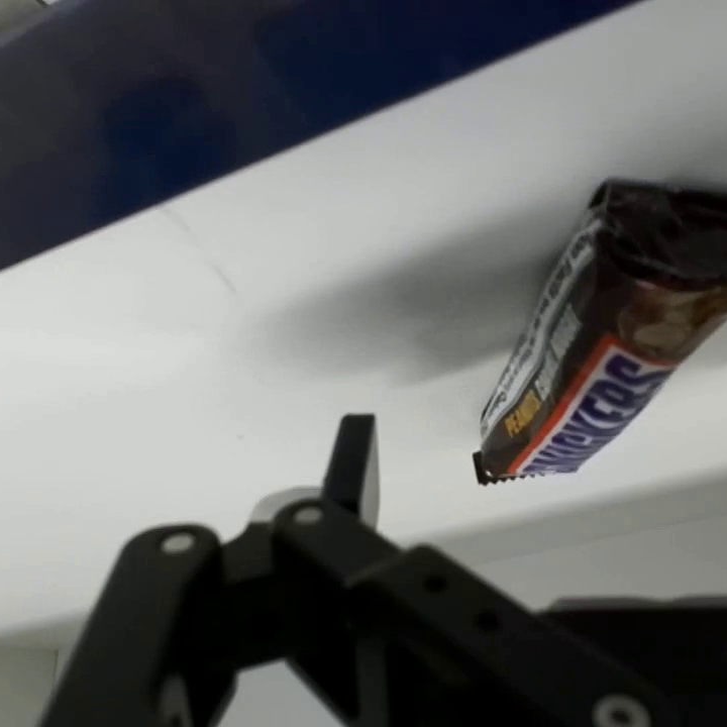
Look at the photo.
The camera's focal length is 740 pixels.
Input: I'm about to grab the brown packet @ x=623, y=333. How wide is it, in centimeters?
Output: 3.3 cm
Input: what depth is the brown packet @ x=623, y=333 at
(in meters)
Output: 0.136 m
